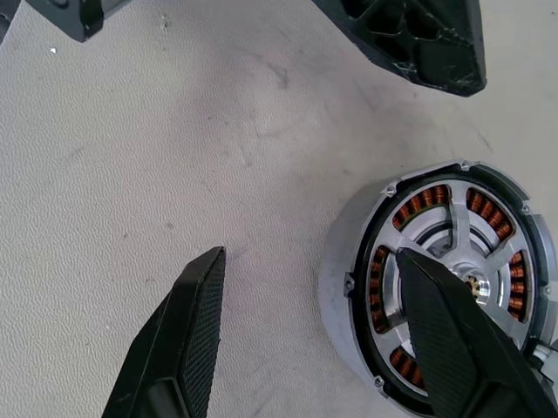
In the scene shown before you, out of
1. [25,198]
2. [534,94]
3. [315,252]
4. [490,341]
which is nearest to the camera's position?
[490,341]

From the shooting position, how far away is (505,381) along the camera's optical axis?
0.197ft

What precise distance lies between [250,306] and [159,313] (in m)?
0.054

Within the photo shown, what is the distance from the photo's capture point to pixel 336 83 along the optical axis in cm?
14.0

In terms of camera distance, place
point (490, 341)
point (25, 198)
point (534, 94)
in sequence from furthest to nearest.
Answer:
1. point (534, 94)
2. point (25, 198)
3. point (490, 341)

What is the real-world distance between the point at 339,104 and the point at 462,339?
9.9cm

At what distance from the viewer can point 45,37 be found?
0.111 metres

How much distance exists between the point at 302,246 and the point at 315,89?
0.062 meters

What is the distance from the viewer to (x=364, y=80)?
0.145 metres

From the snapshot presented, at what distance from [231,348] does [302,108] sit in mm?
93

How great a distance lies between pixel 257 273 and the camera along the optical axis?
12.4 cm

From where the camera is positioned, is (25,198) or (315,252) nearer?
(25,198)

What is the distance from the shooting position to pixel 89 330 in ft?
0.349

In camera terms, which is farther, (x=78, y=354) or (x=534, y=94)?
(x=534, y=94)

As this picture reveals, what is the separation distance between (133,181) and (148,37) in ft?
0.170

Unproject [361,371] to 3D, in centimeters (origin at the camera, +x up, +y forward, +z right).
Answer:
(-5.5, 11.4, 2.9)

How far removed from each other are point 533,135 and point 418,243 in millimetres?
102

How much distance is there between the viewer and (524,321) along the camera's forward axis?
0.403 feet

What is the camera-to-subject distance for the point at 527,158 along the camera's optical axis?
6.53 inches

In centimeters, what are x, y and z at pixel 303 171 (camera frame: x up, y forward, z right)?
(1.3, 13.2, 1.1)

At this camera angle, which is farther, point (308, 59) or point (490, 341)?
point (308, 59)

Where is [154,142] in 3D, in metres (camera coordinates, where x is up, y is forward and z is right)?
(0.022, 0.117, -0.041)

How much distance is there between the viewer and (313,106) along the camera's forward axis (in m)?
0.136
